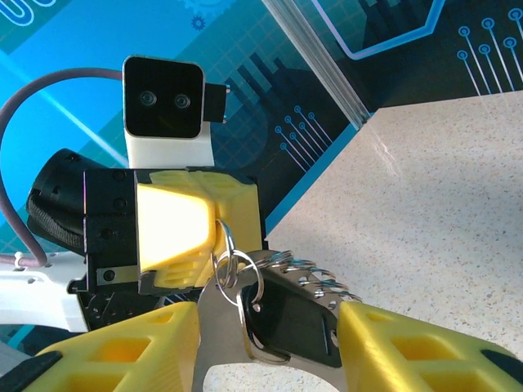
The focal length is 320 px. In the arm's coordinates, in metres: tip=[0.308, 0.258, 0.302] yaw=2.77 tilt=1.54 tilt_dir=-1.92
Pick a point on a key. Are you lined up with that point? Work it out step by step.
Key: pixel (290, 322)
Going straight down, the gripper lands at: (297, 343)
Gap right in the image ≈ 0.001 m
Gap up in the image ≈ 0.006 m
Image right, in the arm's axes = (cos(yaw), sin(yaw)) = (cos(2.77), sin(2.77)) = (-0.932, 0.363)
Image up, in the arm's axes = (-sin(yaw), cos(yaw)) = (-0.363, -0.932)
Move = gap right · image right + gap up · image up = 0.001 · (-0.932, 0.363) + 0.006 · (-0.363, -0.932) = (-0.003, -0.005) m
New position = tip + move = (0.308, 0.258) + (-0.003, -0.005) = (0.305, 0.253) m
Length of the move = √((-0.003)² + (-0.005)²) = 0.006 m
Lined up (within 0.02 m)? 0.006 < 0.02, so yes
